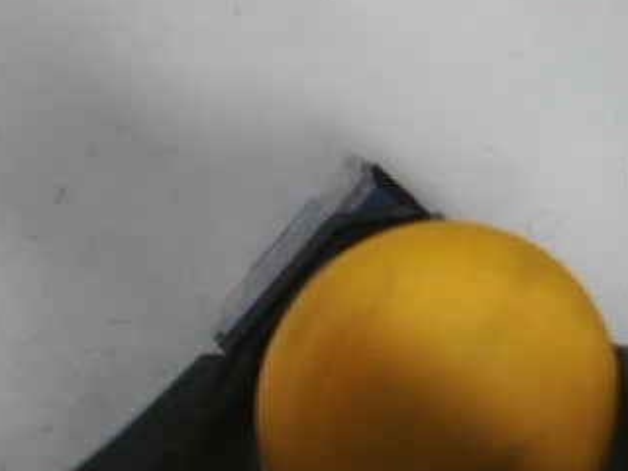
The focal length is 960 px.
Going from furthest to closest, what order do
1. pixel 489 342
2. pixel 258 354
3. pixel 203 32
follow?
1. pixel 203 32
2. pixel 258 354
3. pixel 489 342

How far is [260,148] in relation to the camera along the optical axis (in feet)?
0.536

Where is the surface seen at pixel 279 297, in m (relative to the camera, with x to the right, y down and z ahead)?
(-0.005, 0.009, 0.144)

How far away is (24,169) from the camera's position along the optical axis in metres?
0.158

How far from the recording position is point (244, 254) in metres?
0.166

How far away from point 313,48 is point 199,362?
6.5 cm

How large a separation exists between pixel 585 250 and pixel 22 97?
0.332ft

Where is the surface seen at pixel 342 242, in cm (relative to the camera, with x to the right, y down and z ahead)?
(0.4, 0.1, 14.7)

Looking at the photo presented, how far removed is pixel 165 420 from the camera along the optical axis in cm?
10.3

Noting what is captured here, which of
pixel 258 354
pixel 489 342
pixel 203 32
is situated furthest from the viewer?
pixel 203 32

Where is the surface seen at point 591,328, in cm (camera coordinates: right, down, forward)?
(3.0, 1.0, 10.2)

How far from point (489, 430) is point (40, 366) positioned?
9.0 centimetres

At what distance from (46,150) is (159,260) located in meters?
0.025

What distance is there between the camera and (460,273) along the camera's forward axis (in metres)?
0.100

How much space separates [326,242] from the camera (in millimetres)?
147

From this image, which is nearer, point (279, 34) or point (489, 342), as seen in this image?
point (489, 342)

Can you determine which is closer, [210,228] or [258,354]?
[258,354]

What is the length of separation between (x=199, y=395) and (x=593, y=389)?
43 mm

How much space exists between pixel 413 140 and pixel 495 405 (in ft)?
0.256

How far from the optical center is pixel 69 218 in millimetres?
160

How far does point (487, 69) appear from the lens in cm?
16.8

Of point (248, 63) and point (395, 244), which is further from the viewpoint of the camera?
point (248, 63)

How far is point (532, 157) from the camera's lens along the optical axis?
17.2cm
